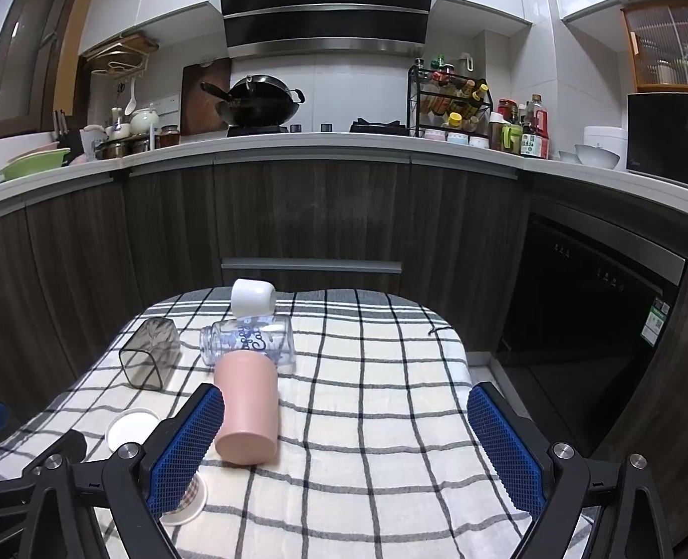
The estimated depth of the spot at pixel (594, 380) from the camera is 49.9cm.
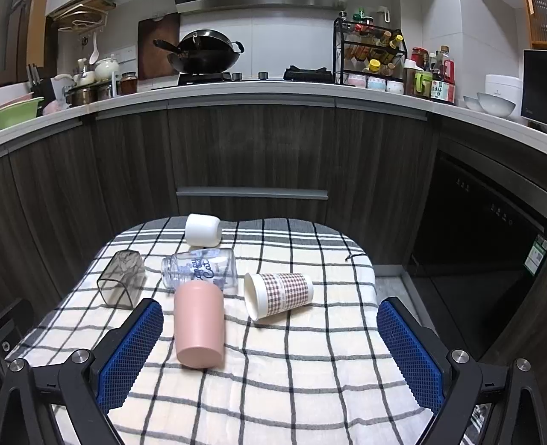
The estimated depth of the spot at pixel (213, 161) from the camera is 93.9cm.
